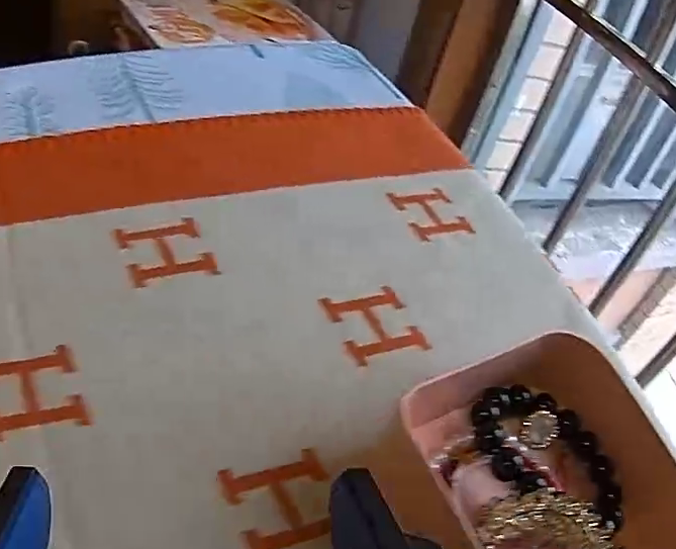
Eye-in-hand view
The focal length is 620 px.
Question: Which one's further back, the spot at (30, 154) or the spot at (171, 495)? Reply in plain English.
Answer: Measured from the camera, the farther of the spot at (30, 154) and the spot at (171, 495) is the spot at (30, 154).

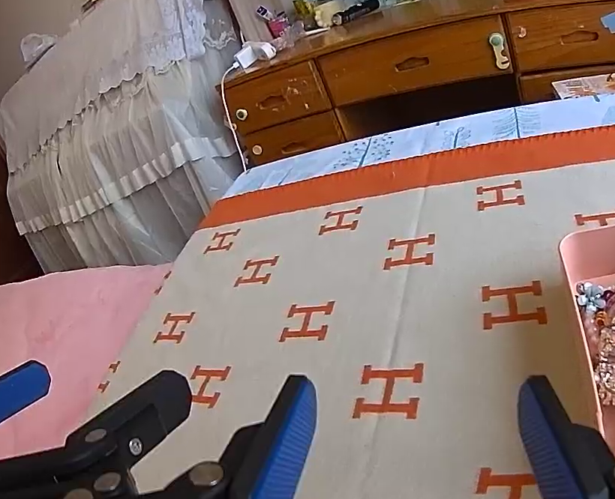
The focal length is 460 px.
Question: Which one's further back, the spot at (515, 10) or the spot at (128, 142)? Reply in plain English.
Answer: Measured from the camera, the farther of the spot at (515, 10) and the spot at (128, 142) is the spot at (128, 142).

